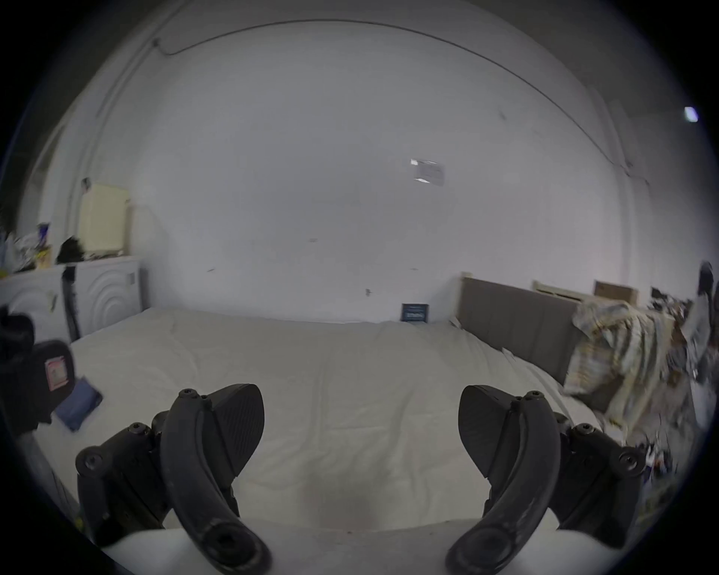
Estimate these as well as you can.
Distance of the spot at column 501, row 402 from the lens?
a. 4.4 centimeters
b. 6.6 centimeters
b
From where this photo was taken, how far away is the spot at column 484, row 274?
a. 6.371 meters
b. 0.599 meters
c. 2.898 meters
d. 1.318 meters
d
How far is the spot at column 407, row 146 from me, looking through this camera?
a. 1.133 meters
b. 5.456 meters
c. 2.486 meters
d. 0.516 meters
a
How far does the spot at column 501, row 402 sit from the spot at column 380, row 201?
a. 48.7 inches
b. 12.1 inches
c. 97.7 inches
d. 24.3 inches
a
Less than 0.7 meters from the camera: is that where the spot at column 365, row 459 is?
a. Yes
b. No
a
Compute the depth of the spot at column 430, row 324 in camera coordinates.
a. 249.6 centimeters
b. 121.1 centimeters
b
